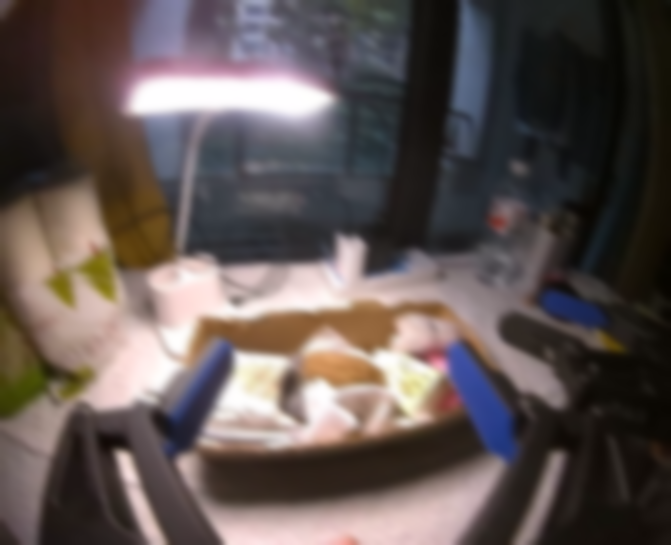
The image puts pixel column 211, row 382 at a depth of 92 millimeters.
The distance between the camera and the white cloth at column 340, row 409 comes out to 177 millimeters.
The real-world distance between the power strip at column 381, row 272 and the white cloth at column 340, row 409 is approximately 266 millimeters.
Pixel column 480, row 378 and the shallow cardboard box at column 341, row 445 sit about 125 millimeters from each other.
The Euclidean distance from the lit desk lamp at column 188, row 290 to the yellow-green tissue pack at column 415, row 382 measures 257 millimeters.
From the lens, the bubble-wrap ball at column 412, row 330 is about 262 millimeters away.
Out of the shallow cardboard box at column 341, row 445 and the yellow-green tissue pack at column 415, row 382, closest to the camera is the shallow cardboard box.
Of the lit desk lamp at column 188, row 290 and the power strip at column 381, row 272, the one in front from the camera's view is the lit desk lamp.
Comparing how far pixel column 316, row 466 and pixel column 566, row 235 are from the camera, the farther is pixel column 566, row 235.
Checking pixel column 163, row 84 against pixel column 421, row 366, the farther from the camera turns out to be pixel column 421, row 366.
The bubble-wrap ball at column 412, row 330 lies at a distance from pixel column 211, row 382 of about 210 millimeters.
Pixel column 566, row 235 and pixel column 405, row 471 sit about 528 millimeters from each other.
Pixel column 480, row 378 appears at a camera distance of 85 millimeters.
